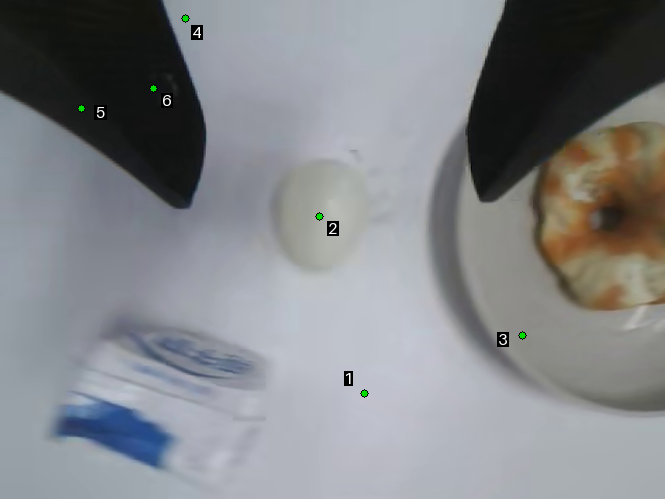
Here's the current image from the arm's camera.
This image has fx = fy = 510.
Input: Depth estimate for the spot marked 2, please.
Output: 12.0 inches
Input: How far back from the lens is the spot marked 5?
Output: 3.1 inches
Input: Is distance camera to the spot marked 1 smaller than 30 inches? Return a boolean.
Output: true
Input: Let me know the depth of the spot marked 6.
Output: 3.7 inches
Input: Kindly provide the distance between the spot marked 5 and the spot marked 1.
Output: 9.7 inches
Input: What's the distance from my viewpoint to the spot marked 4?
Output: 12.5 inches
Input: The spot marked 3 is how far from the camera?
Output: 12.0 inches
